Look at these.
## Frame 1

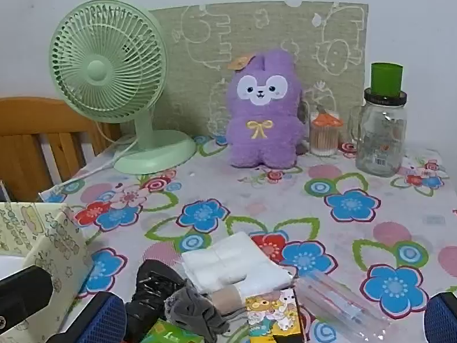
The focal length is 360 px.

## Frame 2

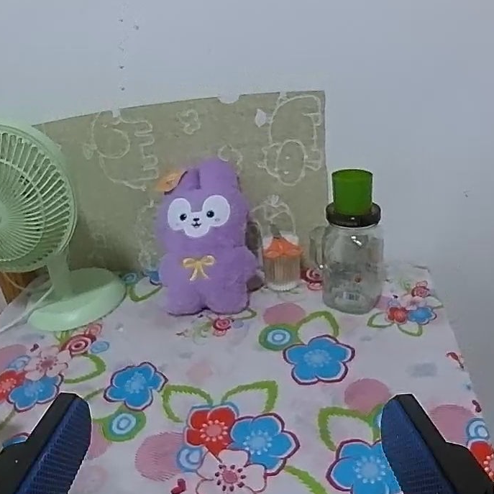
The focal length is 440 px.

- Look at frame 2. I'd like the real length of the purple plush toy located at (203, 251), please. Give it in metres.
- Roughly 0.224 m.
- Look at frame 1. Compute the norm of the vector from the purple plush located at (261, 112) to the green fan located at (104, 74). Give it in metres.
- Roughly 0.269 m.
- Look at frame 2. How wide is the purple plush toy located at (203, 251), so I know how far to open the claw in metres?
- Roughly 0.124 m.
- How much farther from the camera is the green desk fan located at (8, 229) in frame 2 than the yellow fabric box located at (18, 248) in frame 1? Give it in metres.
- 0.110 m.
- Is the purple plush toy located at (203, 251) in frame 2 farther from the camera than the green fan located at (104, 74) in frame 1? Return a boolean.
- True
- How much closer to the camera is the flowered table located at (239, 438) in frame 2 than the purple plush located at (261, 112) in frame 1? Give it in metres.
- 0.179 m.
